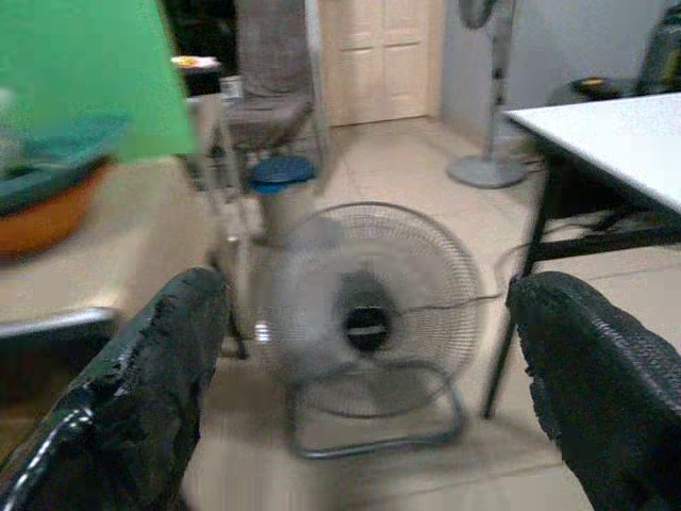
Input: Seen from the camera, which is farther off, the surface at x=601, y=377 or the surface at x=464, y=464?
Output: the surface at x=464, y=464
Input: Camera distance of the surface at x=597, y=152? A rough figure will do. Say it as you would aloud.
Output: four hundred seventy-eight millimetres
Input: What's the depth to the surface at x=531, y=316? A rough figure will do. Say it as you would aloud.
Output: ninety millimetres
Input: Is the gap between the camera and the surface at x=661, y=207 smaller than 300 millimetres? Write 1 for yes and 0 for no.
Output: 0
